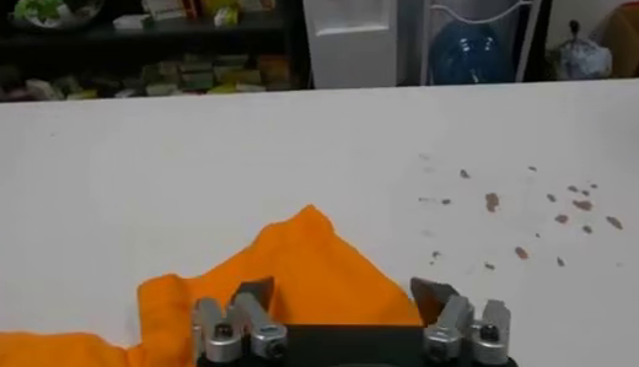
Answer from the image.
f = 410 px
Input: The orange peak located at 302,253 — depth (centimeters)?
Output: about 25.0cm
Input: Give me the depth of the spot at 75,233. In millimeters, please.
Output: about 296mm
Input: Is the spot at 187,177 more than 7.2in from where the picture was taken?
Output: yes
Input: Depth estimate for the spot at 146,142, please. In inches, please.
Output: about 14.6in
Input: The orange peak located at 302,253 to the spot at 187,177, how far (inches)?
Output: about 5.3in
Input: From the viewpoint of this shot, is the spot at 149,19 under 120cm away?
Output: no
